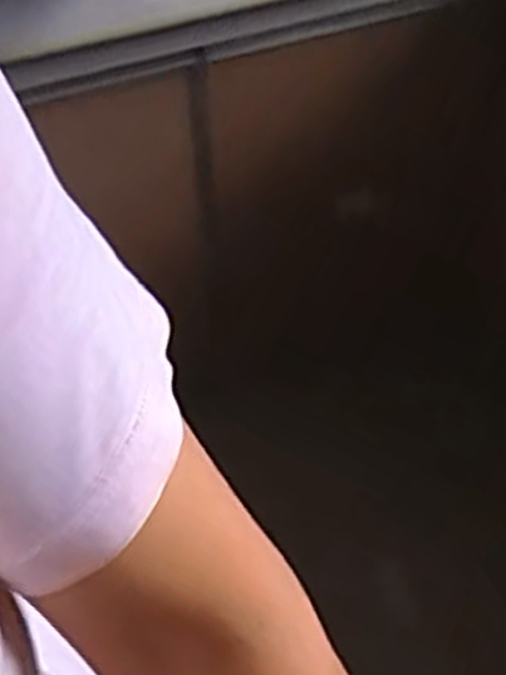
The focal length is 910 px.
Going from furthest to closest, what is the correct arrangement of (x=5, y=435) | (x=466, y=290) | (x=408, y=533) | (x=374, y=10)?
(x=408, y=533) > (x=466, y=290) > (x=374, y=10) > (x=5, y=435)

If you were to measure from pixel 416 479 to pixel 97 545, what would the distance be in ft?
3.301

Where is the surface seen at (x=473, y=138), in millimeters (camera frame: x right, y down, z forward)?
(250, -226, 1008)

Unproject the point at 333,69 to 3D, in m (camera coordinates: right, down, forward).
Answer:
(0.093, -0.312, 1.043)

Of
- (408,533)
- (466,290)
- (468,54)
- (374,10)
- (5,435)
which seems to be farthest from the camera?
(408,533)

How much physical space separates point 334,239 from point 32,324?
946 mm

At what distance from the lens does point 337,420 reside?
1.235 meters

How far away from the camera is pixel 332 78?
1.053m

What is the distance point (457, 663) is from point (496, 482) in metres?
0.235

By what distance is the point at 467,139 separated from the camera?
1018 millimetres

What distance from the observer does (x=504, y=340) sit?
110.0 centimetres

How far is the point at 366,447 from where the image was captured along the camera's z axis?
1226mm

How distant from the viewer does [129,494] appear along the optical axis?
0.832 ft

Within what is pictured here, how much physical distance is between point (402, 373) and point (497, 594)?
306 millimetres

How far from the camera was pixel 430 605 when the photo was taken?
3.904 feet

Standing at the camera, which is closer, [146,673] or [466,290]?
[146,673]

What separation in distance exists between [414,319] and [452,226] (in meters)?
0.140

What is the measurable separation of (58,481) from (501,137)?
0.847 m

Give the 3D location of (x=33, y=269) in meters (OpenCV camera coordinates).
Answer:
(-0.054, -0.017, 0.228)

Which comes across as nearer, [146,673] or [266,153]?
[146,673]

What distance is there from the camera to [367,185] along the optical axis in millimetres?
1111

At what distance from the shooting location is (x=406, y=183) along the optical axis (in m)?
1.090
